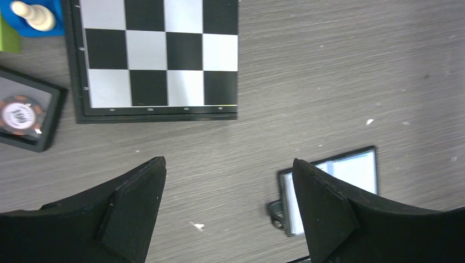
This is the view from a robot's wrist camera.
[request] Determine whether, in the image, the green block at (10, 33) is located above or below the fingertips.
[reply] above
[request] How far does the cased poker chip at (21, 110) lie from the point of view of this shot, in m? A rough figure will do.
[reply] 0.24 m
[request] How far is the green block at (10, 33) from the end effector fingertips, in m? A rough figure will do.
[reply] 0.25 m
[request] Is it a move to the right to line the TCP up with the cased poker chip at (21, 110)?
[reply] no
